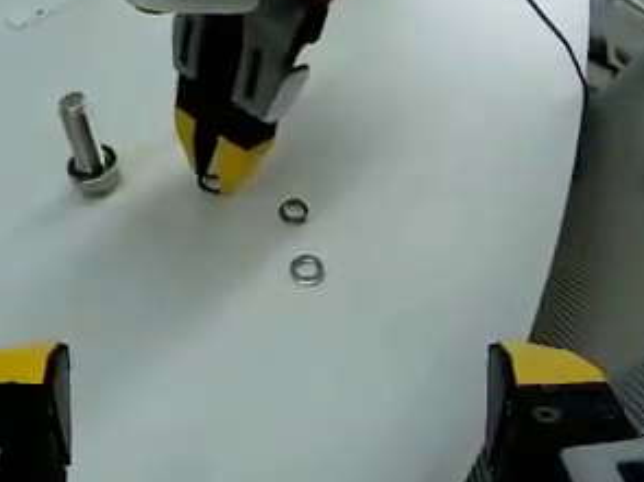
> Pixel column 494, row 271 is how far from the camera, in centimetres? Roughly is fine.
about 27cm
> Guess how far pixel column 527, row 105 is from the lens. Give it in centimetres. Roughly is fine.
about 39cm
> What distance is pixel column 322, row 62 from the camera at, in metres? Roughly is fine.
about 0.39m
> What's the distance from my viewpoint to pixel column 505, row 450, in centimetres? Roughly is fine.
about 9cm
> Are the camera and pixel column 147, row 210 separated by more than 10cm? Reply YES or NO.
YES
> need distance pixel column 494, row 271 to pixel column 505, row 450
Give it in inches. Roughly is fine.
about 8in
